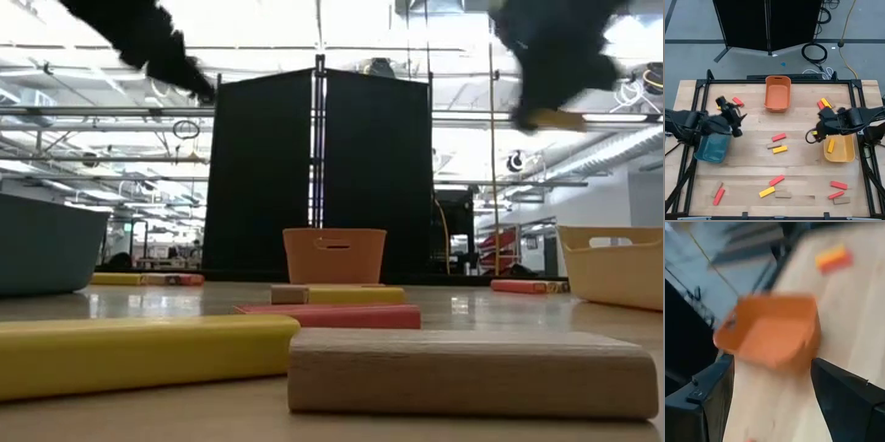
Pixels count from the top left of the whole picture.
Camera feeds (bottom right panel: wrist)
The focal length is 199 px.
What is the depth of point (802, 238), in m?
0.652
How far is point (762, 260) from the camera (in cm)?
244.6
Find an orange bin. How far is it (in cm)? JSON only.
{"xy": [769, 335], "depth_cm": 45.3}
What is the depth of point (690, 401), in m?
0.061
